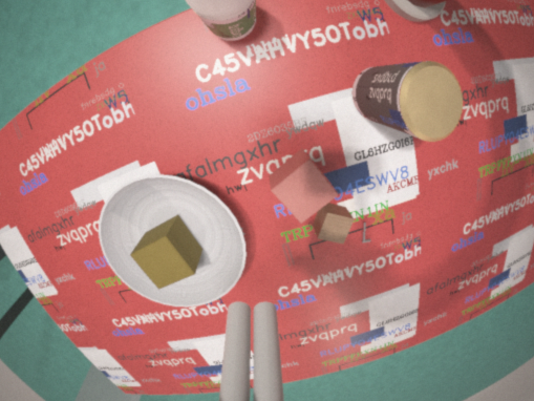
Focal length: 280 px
> Which is more near to the fingers, the bowl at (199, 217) or the block at (301, 186)?
[A] the bowl [B] the block
B
> How far past the fingertips, in the pointing direction, is the can?
[A] 22.5 cm [B] 11.9 cm
B
> Tell me the horizontal and vertical moves to align the end effector with the can.
[A] 11.8 cm to the left, 7.7 cm up [B] 11.8 cm to the right, 7.7 cm down [C] 11.8 cm to the right, 7.7 cm up [D] 11.8 cm to the left, 7.7 cm down
C
> How far from the tips of my gripper is the cube at (168, 253)?
[A] 80.5 cm [B] 22.4 cm [C] 152.7 cm [D] 42.5 cm
B
> Question for the scene: gripper goes 15 cm ahead in its facing direction — is the hex key still beyond it?
[A] Yes [B] No
A
> How far do I need to slide sideways to line up with the hex key?
[A] 15.1 cm to the left [B] 15.1 cm to the right
B
> In the wrist camera image, what side-to-side and up-down translation aligns the tool tip with the surface at (200, 130)?
[A] 6.0 cm to the right, 2.6 cm down [B] 6.0 cm to the right, 2.6 cm up [C] 6.0 cm to the left, 2.6 cm down [D] 6.0 cm to the left, 2.6 cm up
D
> How far must the end effector move forward until its tips are level with the surface at (427, 28)?
[A] 3.1 cm [B] 12.2 cm [C] 6.2 cm [D] 24.1 cm
D
